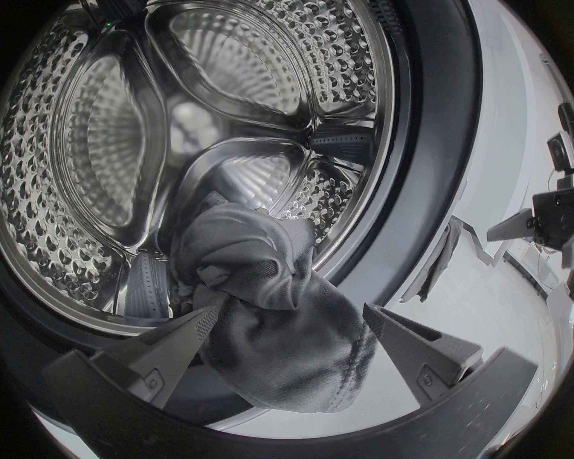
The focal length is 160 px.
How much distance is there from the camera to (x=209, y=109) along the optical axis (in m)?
0.18

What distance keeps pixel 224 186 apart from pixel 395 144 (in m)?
0.28

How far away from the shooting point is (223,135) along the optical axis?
8.42 inches

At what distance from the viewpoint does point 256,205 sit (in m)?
0.37

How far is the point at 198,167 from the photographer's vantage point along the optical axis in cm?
21.5

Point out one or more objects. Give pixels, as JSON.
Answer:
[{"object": "steel drum", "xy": [119, 138]}, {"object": "dark garment", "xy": [281, 336]}]

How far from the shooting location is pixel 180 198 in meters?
0.23

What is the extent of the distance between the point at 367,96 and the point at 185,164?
1.024ft

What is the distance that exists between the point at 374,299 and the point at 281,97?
363 millimetres

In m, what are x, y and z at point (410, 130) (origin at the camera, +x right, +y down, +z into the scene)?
(0.110, -0.088, 0.100)

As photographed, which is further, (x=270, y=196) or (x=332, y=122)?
(x=270, y=196)

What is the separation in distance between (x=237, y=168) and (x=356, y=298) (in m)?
0.28

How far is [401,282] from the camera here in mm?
110

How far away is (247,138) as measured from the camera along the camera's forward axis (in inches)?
9.54

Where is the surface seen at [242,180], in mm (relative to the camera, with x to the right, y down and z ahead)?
(-90, -100, 304)

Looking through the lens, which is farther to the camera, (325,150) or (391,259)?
(325,150)

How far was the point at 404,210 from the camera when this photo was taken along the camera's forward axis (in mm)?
119

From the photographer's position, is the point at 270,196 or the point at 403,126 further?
the point at 270,196
